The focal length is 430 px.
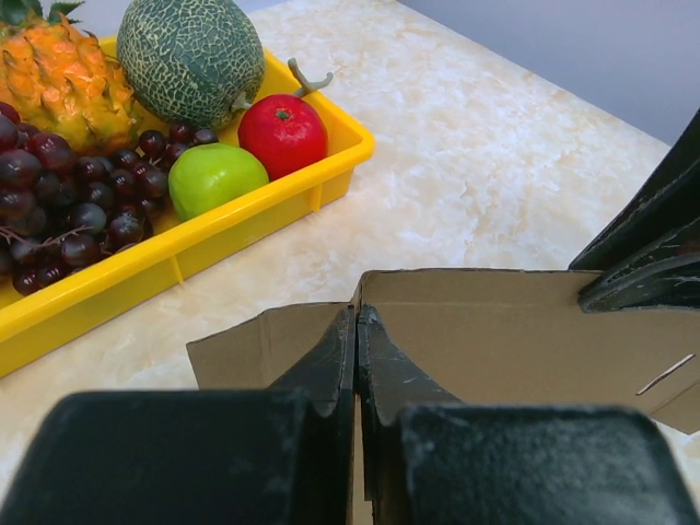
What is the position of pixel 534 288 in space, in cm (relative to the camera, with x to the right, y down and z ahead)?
(6.9, 1.0, 16.3)

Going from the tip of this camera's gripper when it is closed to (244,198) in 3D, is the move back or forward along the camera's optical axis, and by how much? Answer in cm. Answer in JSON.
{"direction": "forward", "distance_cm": 14.2}

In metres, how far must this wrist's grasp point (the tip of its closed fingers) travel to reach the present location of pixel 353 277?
0.20

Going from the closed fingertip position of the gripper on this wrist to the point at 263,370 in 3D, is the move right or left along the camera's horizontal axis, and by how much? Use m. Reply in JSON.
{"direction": "left", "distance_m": 0.042}

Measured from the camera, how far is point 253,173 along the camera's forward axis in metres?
0.31

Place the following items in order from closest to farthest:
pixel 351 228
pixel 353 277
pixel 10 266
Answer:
pixel 10 266, pixel 353 277, pixel 351 228

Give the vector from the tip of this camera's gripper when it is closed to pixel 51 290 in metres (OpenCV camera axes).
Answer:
(-0.165, -0.004, 0.079)

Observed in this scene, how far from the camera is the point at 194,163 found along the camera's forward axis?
0.975 feet

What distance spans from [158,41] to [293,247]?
0.609 ft

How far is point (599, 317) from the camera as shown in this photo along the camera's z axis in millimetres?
180

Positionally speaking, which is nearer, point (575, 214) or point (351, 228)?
point (351, 228)

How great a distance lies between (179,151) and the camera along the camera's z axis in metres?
0.34

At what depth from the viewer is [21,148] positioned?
231 millimetres

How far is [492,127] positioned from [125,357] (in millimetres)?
446

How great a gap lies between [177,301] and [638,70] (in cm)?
63.7

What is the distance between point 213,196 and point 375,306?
183 mm

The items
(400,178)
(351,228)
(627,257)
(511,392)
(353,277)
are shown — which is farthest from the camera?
(400,178)

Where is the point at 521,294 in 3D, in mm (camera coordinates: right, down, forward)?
(64, 12, 165)

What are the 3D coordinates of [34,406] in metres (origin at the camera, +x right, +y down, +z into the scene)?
(-0.192, 0.086, 0.253)

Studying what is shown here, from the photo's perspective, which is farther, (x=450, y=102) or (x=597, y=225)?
(x=450, y=102)

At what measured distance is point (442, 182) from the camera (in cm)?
43.1

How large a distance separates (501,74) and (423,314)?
20.98 inches

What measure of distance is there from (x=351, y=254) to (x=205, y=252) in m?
0.12

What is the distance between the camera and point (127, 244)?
28.1 centimetres

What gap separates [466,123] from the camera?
19.71 inches

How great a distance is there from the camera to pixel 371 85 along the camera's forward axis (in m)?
0.52

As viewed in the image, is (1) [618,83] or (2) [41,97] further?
(1) [618,83]
